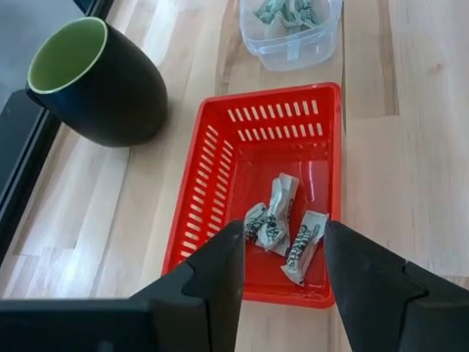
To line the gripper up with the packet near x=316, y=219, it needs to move 1.3 inches right.
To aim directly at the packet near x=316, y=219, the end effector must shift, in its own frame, down.
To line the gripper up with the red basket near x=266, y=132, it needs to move 0.1 inches left.
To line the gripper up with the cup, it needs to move 5.6 inches left.
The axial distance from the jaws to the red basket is 6.9 inches.
